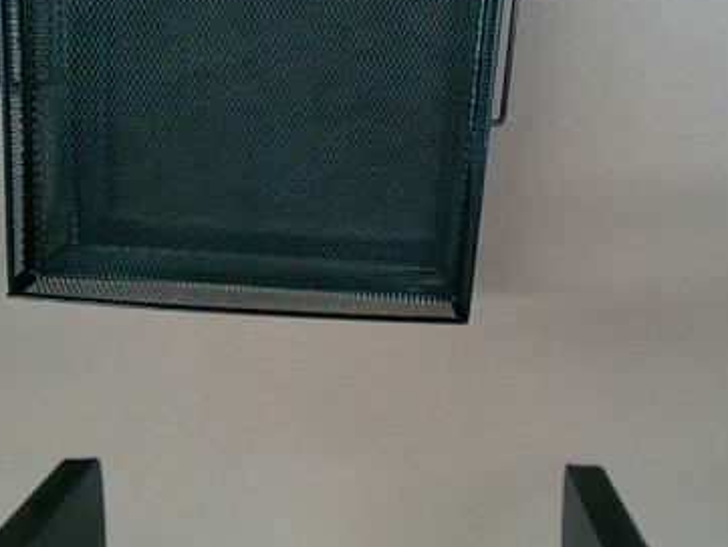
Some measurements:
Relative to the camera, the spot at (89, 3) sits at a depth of 43 centimeters.
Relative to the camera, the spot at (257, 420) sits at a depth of 61 centimeters.
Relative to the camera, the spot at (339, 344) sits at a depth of 59 centimeters.
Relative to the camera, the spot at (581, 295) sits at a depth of 58 centimeters.
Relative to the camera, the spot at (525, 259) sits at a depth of 57 centimeters.
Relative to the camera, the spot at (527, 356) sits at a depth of 59 centimeters.
